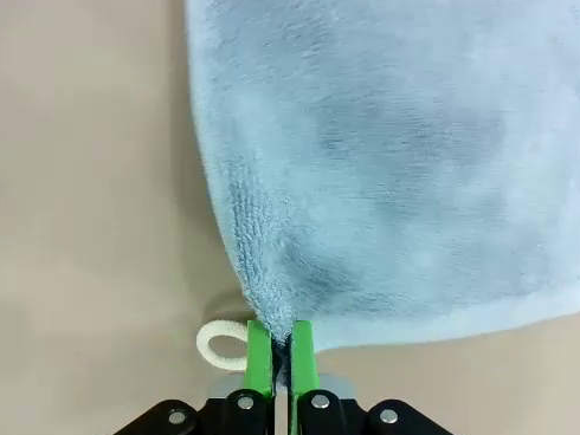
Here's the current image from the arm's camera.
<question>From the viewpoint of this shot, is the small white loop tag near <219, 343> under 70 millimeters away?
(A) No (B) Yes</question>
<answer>A</answer>
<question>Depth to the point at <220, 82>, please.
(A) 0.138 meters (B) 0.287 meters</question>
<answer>A</answer>
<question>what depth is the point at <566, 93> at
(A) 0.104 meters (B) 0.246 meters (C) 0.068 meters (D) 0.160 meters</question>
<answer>D</answer>
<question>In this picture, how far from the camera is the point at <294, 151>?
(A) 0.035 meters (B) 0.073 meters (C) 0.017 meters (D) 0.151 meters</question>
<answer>D</answer>
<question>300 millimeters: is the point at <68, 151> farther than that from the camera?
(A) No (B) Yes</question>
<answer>A</answer>
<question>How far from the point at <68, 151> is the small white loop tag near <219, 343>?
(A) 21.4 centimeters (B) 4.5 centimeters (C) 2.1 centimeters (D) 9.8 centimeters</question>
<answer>D</answer>
